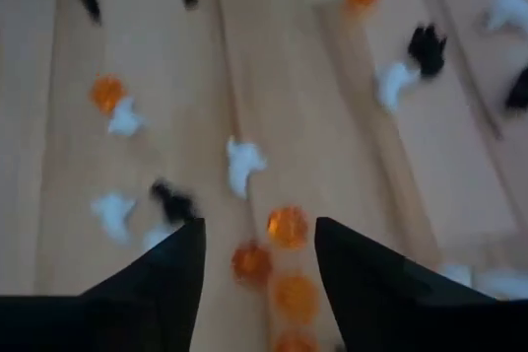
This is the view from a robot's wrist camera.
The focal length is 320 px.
- I need the distance from the fingertips to the orange beads at [287, 226]. [inches] Write numbers in words.
- three inches
